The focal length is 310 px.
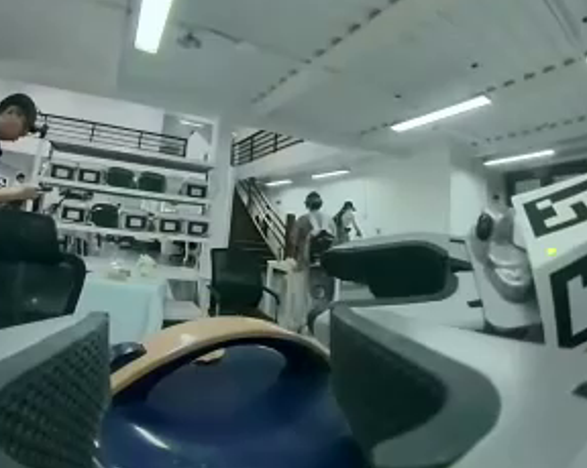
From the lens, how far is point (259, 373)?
0.895 ft

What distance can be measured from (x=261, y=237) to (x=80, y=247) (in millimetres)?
3363

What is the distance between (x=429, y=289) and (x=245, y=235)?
18.841 ft

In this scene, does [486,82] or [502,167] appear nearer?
[486,82]

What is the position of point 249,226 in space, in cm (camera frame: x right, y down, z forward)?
(-83.4, -12.6, 592.0)

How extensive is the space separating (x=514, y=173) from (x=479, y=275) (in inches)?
239.08

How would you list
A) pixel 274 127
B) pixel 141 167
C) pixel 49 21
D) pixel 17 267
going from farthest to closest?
pixel 274 127, pixel 141 167, pixel 49 21, pixel 17 267

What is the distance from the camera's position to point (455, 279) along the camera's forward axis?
0.213 m

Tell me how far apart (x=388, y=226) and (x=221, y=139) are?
2938 millimetres

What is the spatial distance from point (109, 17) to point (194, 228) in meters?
2.188

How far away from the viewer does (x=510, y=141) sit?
431.9 cm

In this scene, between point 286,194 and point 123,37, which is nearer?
point 123,37

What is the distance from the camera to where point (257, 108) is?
3.632 metres

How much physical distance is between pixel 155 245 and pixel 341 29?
253.76 inches

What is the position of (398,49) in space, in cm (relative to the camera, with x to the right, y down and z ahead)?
(100.2, -158.1, 242.2)

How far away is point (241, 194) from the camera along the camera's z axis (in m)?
5.839

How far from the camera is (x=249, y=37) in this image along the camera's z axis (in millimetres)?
2274

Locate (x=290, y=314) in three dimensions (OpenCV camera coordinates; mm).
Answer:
(-22, 941, 3651)

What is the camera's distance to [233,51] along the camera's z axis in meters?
2.496

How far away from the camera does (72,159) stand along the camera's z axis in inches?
94.18

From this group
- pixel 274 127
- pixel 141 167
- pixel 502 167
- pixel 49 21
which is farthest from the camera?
pixel 502 167

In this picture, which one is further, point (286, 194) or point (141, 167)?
point (286, 194)

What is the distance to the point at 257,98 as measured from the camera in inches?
139.46
